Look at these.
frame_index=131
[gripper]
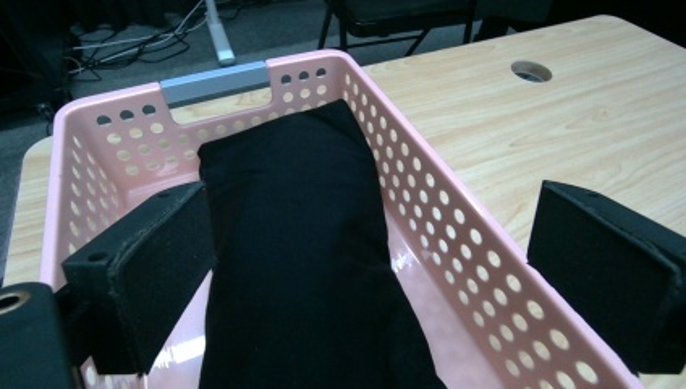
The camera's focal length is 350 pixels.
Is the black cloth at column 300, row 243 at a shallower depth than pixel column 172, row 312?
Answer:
no
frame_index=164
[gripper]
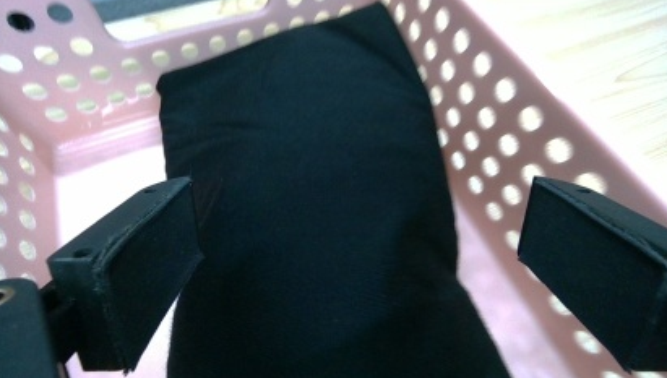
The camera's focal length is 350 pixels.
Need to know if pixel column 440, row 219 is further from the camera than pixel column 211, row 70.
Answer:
no
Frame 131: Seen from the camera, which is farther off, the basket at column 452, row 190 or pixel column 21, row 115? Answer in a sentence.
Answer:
Seen from the camera, of the basket at column 452, row 190 and pixel column 21, row 115 the further one is pixel column 21, row 115.
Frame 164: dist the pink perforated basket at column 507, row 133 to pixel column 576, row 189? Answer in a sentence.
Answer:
Pixel column 576, row 189 lies at a distance from the pink perforated basket at column 507, row 133 of about 0.061 m.
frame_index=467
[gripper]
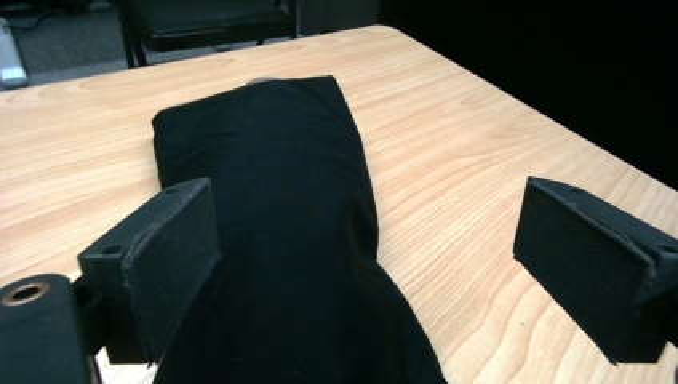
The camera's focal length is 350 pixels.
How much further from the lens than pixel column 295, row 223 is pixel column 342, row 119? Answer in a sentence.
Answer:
How much farther pixel column 342, row 119 is than pixel column 295, row 223 from the camera: 0.096 m.
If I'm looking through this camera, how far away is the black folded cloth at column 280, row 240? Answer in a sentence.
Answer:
Relative to the camera, the black folded cloth at column 280, row 240 sits at a depth of 0.141 m.
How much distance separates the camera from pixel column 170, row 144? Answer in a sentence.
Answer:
In this image, the depth of pixel column 170, row 144 is roughly 0.219 m.
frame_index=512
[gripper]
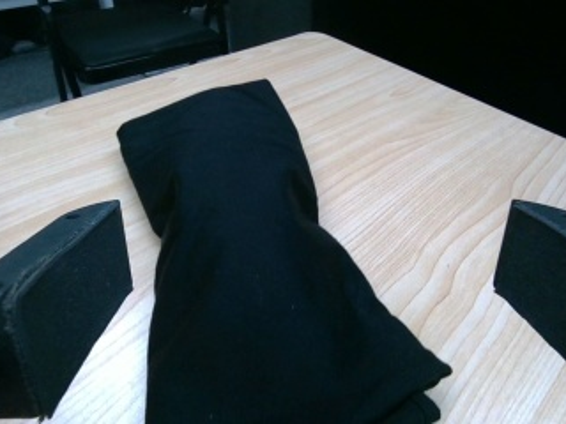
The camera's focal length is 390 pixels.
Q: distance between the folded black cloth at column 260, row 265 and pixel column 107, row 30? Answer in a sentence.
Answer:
The actual distance between the folded black cloth at column 260, row 265 and pixel column 107, row 30 is close to 1.068 m.
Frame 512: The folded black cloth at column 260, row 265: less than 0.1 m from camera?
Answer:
no
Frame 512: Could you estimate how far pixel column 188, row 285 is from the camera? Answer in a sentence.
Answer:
Along the camera's viewing axis, pixel column 188, row 285 is 0.189 m out.
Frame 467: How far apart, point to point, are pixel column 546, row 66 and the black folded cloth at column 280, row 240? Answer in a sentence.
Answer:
The straight-line distance between pixel column 546, row 66 and the black folded cloth at column 280, row 240 is 0.934 m.
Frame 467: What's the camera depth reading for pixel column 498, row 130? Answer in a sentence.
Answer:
Pixel column 498, row 130 has a depth from the camera of 0.349 m.
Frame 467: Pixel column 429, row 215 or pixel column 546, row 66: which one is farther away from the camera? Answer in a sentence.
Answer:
Of pixel column 429, row 215 and pixel column 546, row 66, the one with the larger depth is pixel column 546, row 66.
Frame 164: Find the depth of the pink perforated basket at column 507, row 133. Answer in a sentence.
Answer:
Relative to the camera, the pink perforated basket at column 507, row 133 sits at a depth of 0.139 m.
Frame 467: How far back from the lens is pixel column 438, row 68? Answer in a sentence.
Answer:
Pixel column 438, row 68 sits 0.426 m from the camera.
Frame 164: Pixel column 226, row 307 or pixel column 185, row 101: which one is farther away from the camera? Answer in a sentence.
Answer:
Of pixel column 226, row 307 and pixel column 185, row 101, the one with the larger depth is pixel column 185, row 101.
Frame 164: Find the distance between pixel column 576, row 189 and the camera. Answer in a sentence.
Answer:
Pixel column 576, row 189 sits 0.084 m from the camera.
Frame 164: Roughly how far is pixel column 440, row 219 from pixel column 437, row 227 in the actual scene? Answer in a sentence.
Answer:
The straight-line distance between pixel column 440, row 219 and pixel column 437, row 227 is 0.005 m.
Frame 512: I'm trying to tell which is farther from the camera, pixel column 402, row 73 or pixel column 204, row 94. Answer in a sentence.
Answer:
Comparing pixel column 204, row 94 and pixel column 402, row 73, the more distant object is pixel column 402, row 73.
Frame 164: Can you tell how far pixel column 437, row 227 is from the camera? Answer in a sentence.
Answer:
Pixel column 437, row 227 has a depth from the camera of 0.136 m.
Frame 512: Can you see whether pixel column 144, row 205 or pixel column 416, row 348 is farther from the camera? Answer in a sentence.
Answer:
Of pixel column 144, row 205 and pixel column 416, row 348, the more remote from the camera is pixel column 144, row 205.
